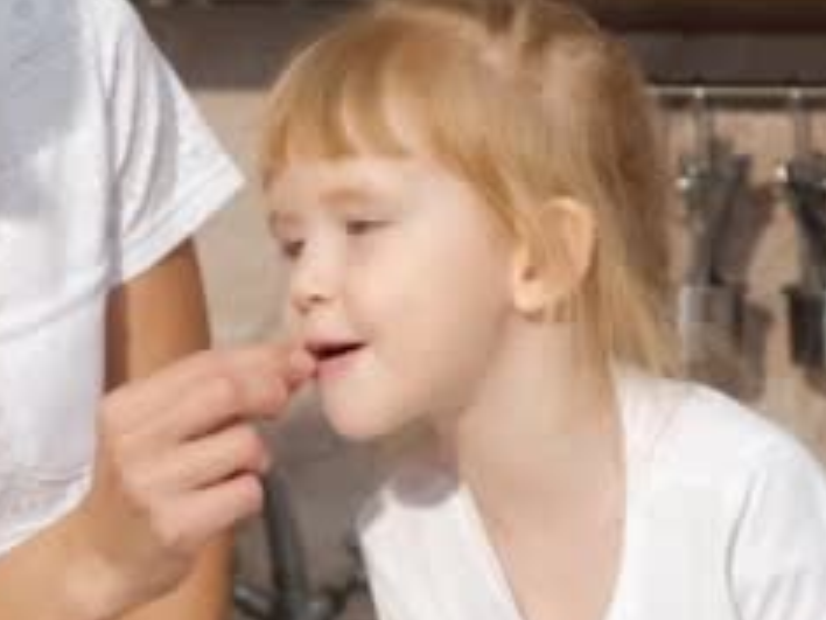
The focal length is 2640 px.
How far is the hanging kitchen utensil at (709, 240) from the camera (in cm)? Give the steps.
Endpoints: (703, 91), (696, 377)
Real span ≈ 30.1 cm
Span in the image = √((703 - 696)² + (377 - 91)²) = 286 px
Depth = focal length · real span / span in the image = 2640 · 30.1 / 286 = 277.8 cm
